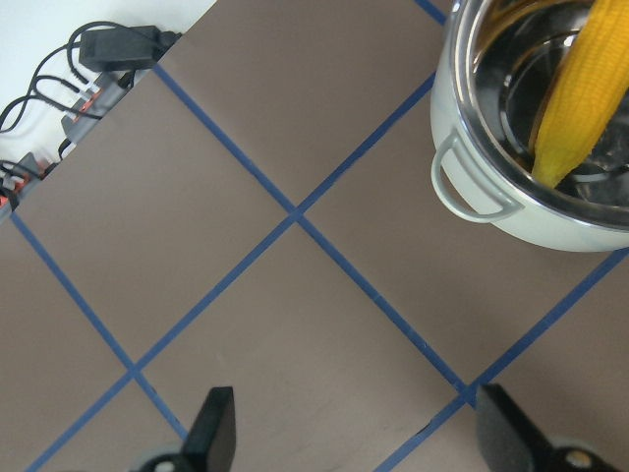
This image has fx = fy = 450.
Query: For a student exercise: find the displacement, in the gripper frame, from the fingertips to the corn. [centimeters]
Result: right: 19.3 cm; up: 15.5 cm; forward: 19.4 cm
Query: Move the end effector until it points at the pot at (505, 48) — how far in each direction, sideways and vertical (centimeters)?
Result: right: 14.8 cm; up: 19.4 cm
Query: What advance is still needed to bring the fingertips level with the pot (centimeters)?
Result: 24.8 cm
